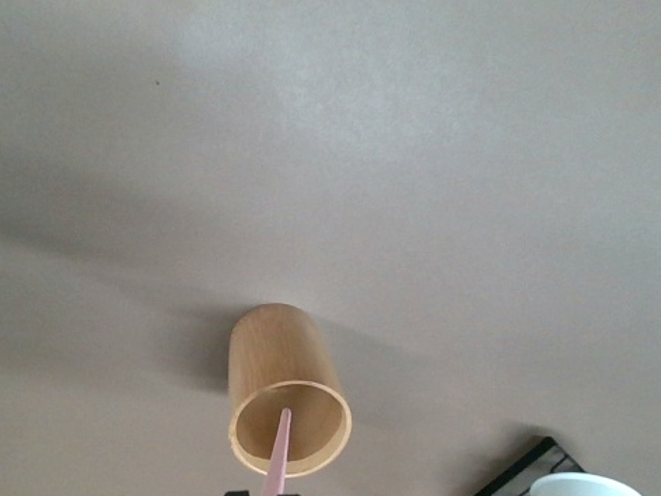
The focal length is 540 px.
> Can you tell how far the wooden cup at [282, 369] is from the camera? (in centimetres)
That's 35.8 centimeters.
> What width must the gripper clear to close on the wooden cup at [282, 369]? (in centimetres)
7.9 centimeters, roughly.
